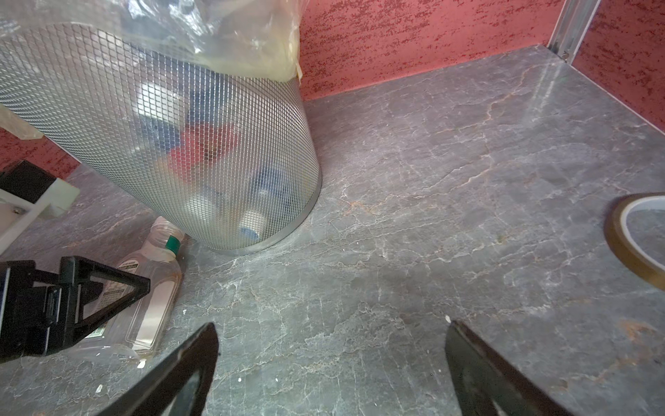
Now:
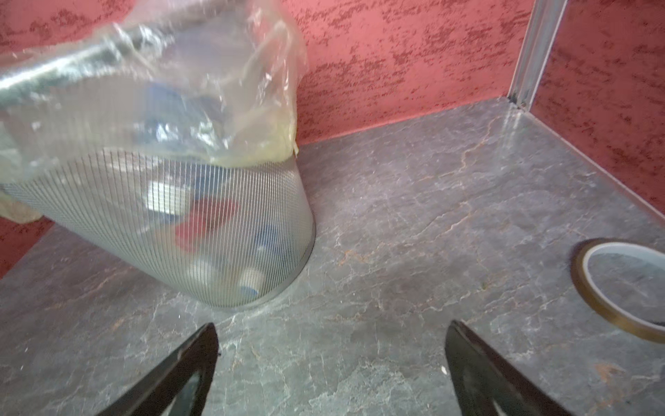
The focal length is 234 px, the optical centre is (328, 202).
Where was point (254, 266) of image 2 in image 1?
[256, 209]
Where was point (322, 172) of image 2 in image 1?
[332, 125]
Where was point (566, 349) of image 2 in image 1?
[589, 305]
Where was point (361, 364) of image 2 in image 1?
[361, 308]
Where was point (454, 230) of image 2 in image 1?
[471, 183]
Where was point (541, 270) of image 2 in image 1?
[568, 225]
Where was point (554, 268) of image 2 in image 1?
[584, 224]
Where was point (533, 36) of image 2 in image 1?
out of view
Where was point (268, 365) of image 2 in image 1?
[266, 305]
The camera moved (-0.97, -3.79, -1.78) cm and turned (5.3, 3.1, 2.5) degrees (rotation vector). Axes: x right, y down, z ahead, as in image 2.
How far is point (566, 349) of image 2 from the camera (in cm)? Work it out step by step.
Match in image 1: (589, 305)
Lens distortion: small, but non-square pixels can throw off triangulation
Estimated depth: about 21.4 cm
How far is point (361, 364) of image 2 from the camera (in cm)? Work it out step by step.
Match in image 1: (361, 308)
Lens distortion: small, but non-square pixels can throw off triangulation
Estimated depth: about 24.5 cm
